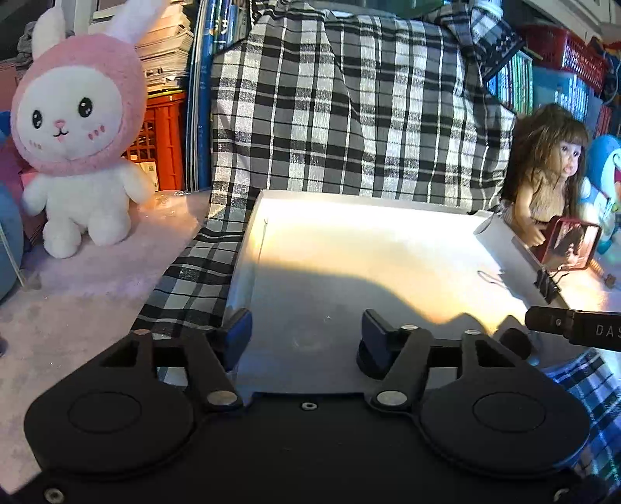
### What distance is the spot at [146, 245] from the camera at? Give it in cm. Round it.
27 centimetres

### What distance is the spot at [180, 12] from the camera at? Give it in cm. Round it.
24 centimetres

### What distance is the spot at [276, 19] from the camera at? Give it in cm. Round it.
26 centimetres

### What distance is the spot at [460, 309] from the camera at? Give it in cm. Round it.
23 centimetres

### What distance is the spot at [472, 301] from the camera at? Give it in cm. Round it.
24 centimetres

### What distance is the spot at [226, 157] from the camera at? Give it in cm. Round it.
31 centimetres

